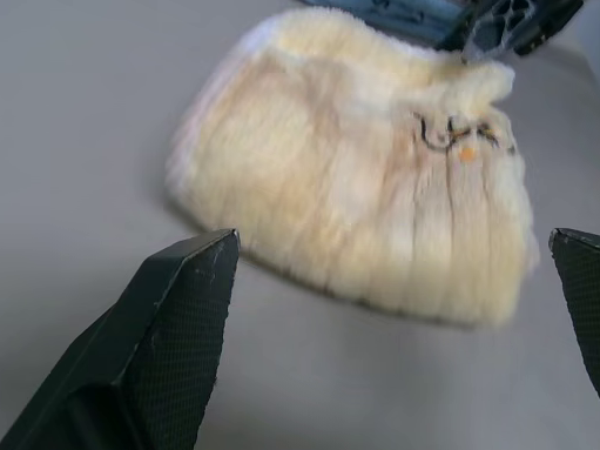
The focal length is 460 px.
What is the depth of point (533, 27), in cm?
24.9
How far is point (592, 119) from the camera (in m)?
0.33
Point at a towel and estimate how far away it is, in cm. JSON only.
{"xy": [359, 160], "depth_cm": 16.6}
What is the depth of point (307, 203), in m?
0.15
